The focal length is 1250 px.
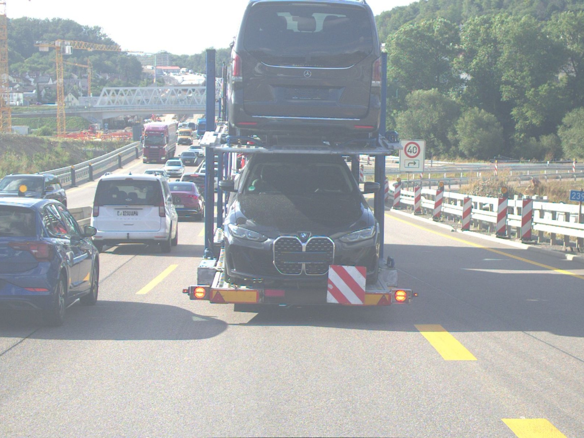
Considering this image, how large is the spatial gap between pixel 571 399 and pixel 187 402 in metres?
2.89

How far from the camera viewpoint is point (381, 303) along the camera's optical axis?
14134mm

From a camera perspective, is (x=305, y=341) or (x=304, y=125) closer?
(x=305, y=341)

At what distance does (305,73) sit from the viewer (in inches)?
570

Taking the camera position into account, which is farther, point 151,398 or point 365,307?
point 365,307

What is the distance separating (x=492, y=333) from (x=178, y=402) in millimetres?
5398

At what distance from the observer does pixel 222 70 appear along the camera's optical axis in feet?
57.1

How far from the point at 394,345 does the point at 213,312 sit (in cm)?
385

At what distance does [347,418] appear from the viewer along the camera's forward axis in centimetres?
854

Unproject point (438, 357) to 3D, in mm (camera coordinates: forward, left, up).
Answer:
(11658, -1369, -1283)

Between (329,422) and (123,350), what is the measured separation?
13.3ft

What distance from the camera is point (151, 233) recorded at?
2789cm

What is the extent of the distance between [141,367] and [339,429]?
3.29 meters

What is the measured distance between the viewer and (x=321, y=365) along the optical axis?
11200 millimetres

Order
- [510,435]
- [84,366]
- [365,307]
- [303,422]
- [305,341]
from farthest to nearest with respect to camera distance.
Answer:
1. [365,307]
2. [305,341]
3. [84,366]
4. [303,422]
5. [510,435]

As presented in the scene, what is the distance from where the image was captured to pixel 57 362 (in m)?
11.0

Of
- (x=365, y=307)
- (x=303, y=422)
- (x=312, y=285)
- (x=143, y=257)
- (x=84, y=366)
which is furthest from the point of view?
(x=143, y=257)

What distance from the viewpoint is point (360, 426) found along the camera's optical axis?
825 centimetres

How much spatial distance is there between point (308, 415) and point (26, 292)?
517cm

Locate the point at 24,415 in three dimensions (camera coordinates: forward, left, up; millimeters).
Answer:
(8559, 1826, -1333)

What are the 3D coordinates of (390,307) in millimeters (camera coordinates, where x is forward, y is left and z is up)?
(14141, -1112, -996)

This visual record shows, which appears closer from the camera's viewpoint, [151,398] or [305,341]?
[151,398]

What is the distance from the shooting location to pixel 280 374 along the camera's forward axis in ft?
34.4
